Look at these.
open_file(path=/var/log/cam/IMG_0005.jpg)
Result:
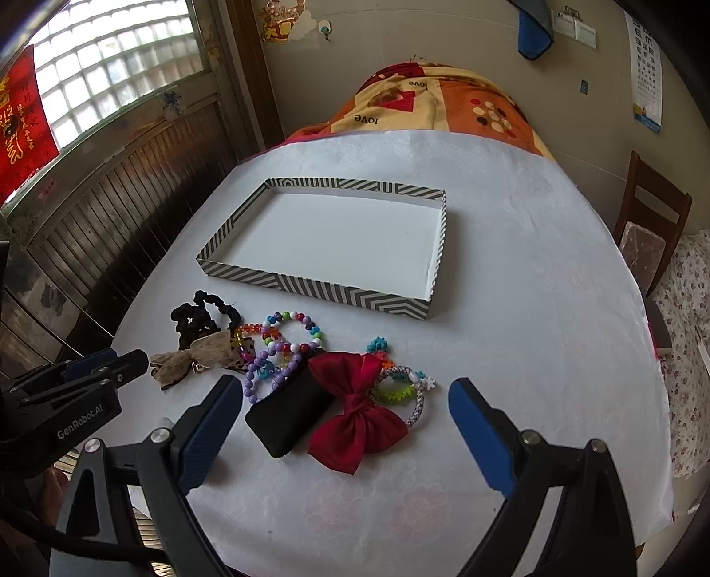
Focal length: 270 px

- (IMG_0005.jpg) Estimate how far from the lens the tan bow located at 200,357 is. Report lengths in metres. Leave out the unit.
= 0.269
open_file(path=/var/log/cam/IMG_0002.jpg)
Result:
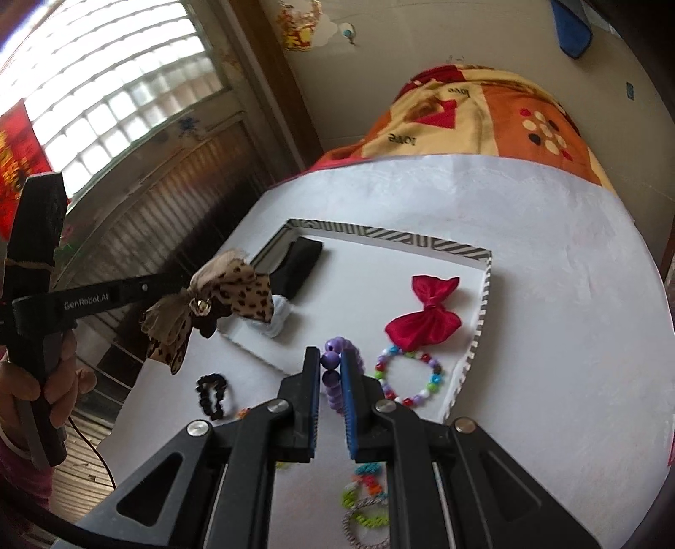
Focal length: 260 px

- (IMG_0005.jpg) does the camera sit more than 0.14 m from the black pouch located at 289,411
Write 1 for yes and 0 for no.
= 1
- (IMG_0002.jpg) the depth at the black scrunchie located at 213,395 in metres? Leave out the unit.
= 0.302
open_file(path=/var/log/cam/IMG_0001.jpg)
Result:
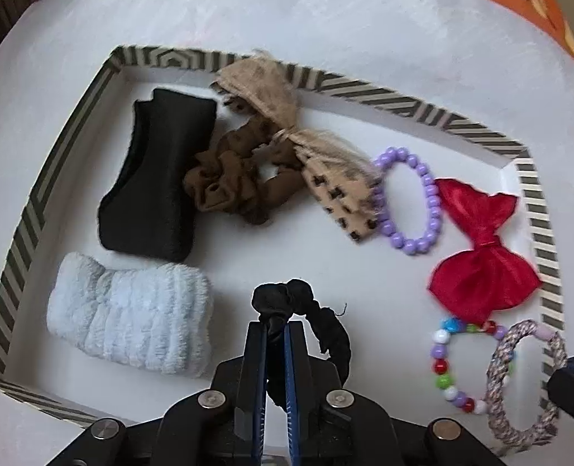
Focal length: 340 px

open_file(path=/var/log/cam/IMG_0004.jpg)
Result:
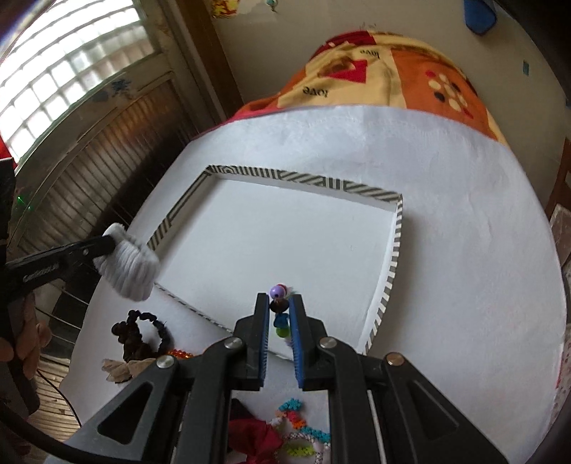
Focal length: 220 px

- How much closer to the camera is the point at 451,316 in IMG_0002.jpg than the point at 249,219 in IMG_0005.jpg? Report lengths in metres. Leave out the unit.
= 0.212
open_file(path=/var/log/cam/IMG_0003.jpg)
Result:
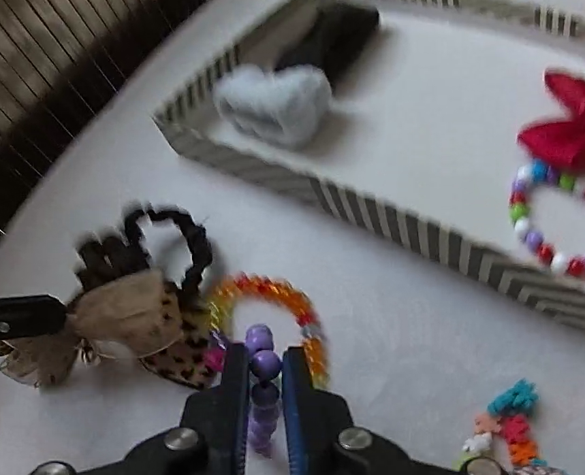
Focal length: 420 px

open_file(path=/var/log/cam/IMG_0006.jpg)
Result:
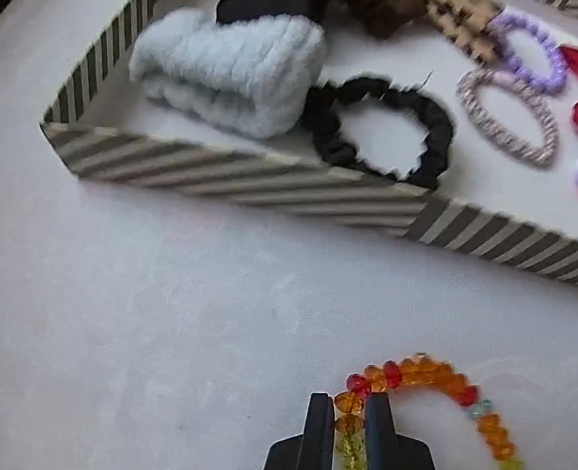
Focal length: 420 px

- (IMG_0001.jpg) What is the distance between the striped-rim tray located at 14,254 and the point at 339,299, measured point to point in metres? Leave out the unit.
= 0.179
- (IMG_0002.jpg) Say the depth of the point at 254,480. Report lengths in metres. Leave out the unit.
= 0.048
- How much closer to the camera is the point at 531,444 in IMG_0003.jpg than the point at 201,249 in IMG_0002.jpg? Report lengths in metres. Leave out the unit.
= 0.444
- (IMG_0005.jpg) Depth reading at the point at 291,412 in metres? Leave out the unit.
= 0.222
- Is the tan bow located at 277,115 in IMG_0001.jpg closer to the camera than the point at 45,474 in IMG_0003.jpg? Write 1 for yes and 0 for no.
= 0
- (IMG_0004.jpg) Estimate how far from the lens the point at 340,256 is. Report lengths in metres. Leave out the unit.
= 0.258
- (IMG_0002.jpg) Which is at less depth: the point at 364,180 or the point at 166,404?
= point at 166,404
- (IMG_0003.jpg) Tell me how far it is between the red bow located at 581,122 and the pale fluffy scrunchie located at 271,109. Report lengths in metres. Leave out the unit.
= 0.195
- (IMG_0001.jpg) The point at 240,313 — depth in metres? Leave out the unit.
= 0.178
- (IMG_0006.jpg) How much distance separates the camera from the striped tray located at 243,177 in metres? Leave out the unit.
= 0.143
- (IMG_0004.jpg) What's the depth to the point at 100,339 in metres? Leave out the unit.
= 0.267
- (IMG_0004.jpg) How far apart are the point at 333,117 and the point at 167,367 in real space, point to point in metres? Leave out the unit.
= 0.416
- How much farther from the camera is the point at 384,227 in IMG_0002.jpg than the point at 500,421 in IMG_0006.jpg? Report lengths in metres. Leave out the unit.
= 0.259
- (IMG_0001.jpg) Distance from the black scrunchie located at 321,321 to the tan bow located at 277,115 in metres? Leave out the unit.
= 0.120
